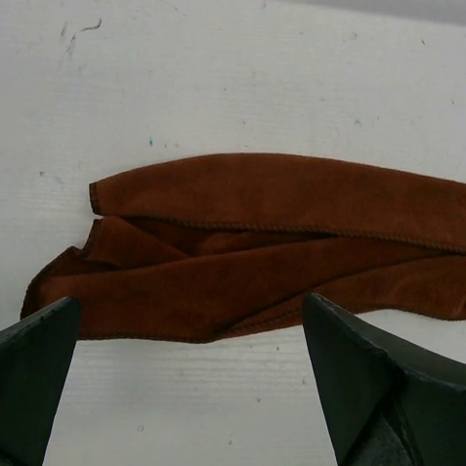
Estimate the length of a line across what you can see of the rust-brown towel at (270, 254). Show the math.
Actual size ≈ 12.4 cm
Edges: (270, 154), (270, 328)
Size in the image = 328 - 154 = 174 px
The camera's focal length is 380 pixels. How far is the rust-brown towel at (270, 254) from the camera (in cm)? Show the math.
Distance = focal length × actual size / size in the image = 380 × 12.4 / 174 = 27.1 cm
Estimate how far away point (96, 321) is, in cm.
25.2
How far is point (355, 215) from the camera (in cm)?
27.5
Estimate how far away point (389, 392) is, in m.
0.08
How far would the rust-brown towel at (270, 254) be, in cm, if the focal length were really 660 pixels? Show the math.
Distance = focal length × actual size / size in the image = 660 × 12.4 / 174 = 47.0 cm
